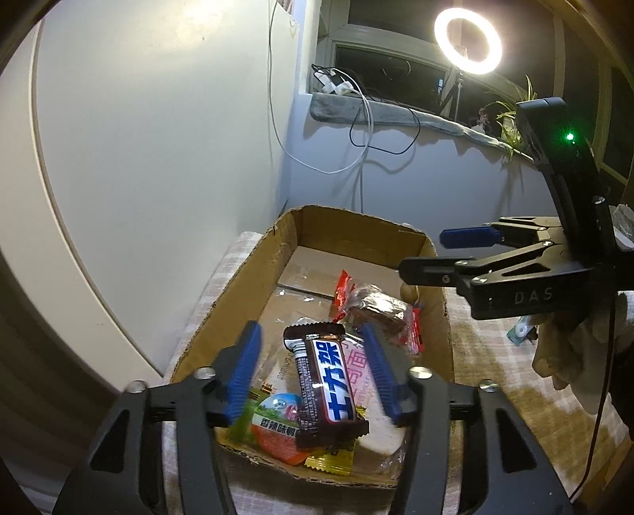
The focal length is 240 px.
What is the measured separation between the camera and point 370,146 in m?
0.596

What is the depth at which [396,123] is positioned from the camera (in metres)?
0.541

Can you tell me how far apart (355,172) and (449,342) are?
23.23 inches

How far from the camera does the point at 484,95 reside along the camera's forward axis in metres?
0.882

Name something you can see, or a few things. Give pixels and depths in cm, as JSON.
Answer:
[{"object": "chocolate bar", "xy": [325, 388], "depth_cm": 12.1}]

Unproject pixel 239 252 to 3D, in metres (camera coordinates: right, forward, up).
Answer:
(-0.098, 0.315, 0.015)

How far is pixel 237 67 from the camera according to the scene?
0.217m

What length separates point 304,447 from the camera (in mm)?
107

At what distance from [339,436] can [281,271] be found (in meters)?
0.193

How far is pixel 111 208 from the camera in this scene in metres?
0.112

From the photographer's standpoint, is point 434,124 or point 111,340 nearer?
point 111,340

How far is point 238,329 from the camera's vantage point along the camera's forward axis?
19.4 centimetres

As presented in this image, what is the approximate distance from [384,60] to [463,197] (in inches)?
38.07

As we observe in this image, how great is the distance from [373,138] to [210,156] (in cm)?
49.8

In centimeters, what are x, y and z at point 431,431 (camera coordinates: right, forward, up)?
(3.0, 4.6, -4.3)

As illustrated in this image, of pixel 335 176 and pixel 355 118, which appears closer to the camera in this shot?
pixel 355 118

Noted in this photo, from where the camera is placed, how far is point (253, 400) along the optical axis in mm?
127
